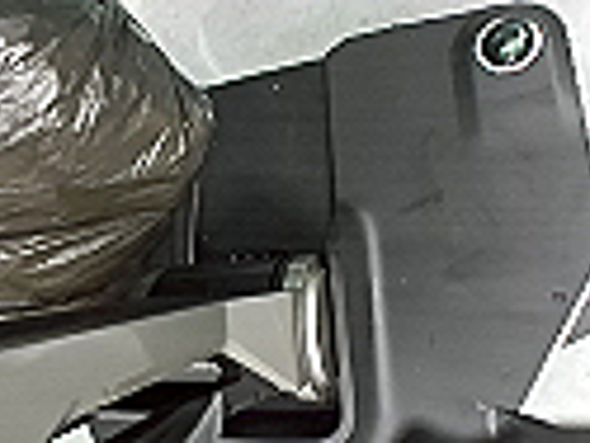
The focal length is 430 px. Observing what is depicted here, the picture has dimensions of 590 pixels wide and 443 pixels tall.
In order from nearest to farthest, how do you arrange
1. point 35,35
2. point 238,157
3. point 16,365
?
point 16,365 → point 35,35 → point 238,157

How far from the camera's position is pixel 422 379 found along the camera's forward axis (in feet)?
1.254

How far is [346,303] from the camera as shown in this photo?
38.6cm

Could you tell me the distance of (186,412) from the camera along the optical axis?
0.344ft

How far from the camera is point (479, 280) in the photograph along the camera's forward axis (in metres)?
0.387

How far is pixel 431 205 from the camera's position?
16.04 inches

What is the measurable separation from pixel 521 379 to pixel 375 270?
0.152 m

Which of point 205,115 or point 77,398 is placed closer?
point 77,398

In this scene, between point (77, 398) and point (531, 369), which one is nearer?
point (77, 398)

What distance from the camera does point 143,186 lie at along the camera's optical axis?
27.9cm

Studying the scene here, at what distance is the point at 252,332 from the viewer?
286mm

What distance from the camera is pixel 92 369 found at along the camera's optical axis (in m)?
0.176

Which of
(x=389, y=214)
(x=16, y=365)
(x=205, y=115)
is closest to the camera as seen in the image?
(x=16, y=365)

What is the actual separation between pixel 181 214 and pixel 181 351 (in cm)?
32.4

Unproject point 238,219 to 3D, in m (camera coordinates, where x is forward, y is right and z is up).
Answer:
(0.518, -0.068, 0.003)

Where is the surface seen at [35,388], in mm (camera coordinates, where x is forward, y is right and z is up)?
(155, -94, -61)

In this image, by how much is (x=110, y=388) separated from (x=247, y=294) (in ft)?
0.405

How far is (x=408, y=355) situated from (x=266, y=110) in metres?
0.323

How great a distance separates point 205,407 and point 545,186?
0.371 metres

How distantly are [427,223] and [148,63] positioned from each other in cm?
27.6

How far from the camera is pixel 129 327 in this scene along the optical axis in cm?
19.2

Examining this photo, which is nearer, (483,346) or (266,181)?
(483,346)

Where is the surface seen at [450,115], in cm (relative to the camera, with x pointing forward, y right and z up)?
(41.4, 15.1, 10.3)
